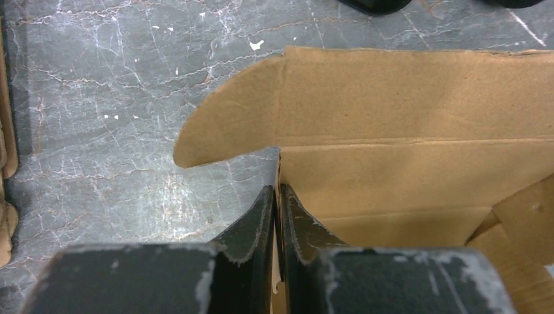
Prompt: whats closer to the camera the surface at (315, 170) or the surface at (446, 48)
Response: The surface at (315, 170)

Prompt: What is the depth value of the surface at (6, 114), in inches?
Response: 7.6 in

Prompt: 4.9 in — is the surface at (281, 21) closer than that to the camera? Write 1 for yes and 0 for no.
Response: 0

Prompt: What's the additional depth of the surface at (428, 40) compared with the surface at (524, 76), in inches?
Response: 3.9 in

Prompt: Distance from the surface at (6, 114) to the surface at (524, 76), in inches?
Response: 12.3 in

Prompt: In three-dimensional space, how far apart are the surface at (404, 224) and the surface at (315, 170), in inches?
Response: 3.2 in

